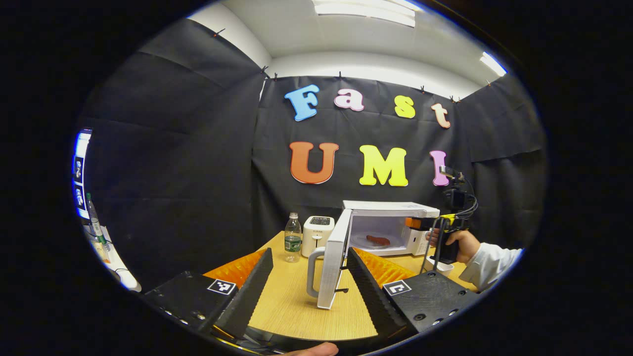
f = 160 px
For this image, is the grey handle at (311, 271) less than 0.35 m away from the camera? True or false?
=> true
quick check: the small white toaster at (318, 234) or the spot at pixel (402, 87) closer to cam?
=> the small white toaster at (318, 234)
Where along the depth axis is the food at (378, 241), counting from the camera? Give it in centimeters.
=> 59.2 cm
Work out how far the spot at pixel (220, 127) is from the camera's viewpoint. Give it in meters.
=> 0.697 m
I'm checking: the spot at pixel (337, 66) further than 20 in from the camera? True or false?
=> true
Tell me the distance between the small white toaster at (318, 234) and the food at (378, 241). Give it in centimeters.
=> 27.5 cm
